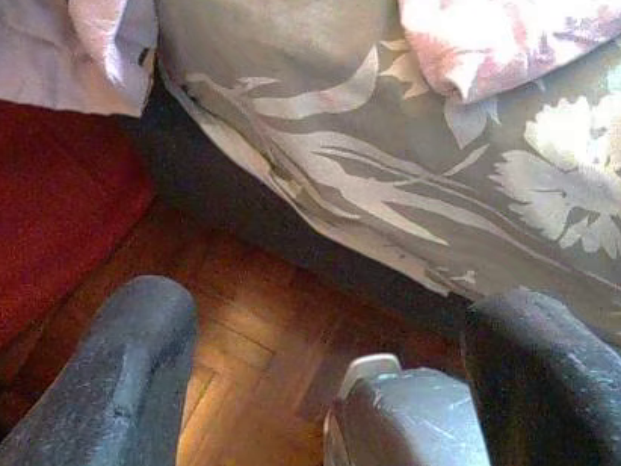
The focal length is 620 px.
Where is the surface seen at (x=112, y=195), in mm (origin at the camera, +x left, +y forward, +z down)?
(211, 642, -39)

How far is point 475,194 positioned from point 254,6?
16.7 cm

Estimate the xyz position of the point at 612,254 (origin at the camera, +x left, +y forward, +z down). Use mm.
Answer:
(-171, 353, 13)

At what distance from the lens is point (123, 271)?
71.3 cm

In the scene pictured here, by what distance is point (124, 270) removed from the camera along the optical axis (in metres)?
0.714

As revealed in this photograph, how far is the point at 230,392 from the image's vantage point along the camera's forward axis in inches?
26.40

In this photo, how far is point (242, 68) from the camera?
0.381 meters

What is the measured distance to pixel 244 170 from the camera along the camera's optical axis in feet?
1.669

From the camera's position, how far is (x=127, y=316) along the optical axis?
82mm

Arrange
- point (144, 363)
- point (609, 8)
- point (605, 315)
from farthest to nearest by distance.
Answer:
point (605, 315) → point (609, 8) → point (144, 363)

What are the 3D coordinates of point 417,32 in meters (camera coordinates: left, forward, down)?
(-0.051, 0.309, -0.098)

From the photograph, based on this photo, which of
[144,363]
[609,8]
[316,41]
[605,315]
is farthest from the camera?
[605,315]

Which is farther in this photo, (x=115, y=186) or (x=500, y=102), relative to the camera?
(x=115, y=186)

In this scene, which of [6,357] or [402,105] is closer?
[402,105]

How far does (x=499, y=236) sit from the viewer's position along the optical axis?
396 millimetres

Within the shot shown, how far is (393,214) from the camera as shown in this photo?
1.403ft

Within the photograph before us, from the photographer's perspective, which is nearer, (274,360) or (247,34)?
(247,34)

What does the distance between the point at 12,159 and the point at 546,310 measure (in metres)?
0.510

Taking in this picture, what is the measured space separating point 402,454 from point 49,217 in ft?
1.521

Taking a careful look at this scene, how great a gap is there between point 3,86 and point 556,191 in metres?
0.346

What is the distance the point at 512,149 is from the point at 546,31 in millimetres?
62

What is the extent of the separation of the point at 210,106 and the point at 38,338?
397 mm

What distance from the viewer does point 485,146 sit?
1.117 ft
